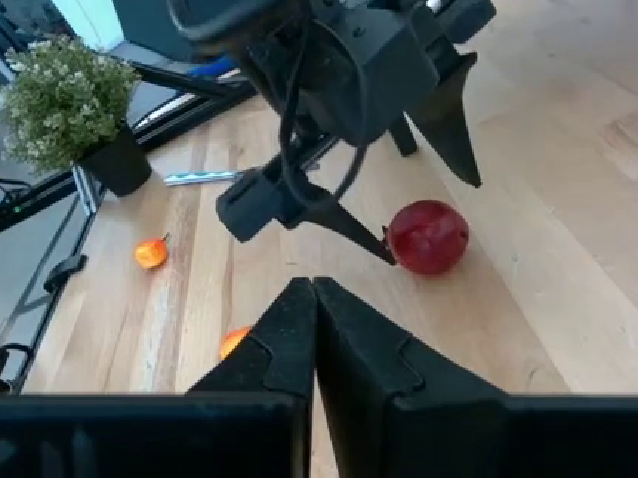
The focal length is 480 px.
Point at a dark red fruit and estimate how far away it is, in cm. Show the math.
Location: (427, 234)
Opposite edges: (393, 219), (461, 254)
Size in pixels = √((461 - 393)² + (254 - 219)²) = 76 px
Actual size ≈ 4.5 cm
Distance from the camera = focal length × actual size / size in pixels = 480 × 4.5 / 76 = 28.4 cm
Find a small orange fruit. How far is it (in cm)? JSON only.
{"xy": [150, 249], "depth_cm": 47.7}
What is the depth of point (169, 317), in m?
0.41
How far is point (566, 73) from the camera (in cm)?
38.6
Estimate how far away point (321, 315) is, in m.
0.09
